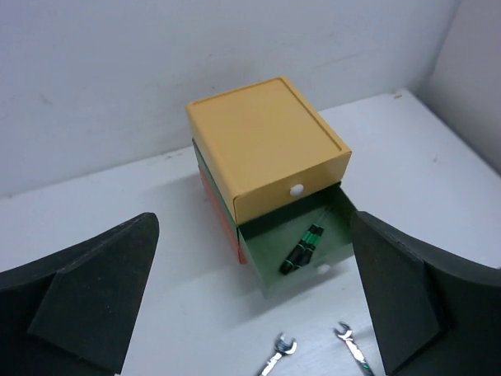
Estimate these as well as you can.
[request] Sideways move to line up with the silver wrench at (283, 349), please. In mm, please. Roughly is fine. Just the number. Positive means right.
[reply] 33
[request] How much distance separates the camera from the silver wrench at (283, 349) (mm)? Roughly is fine. Just the number.
[reply] 498
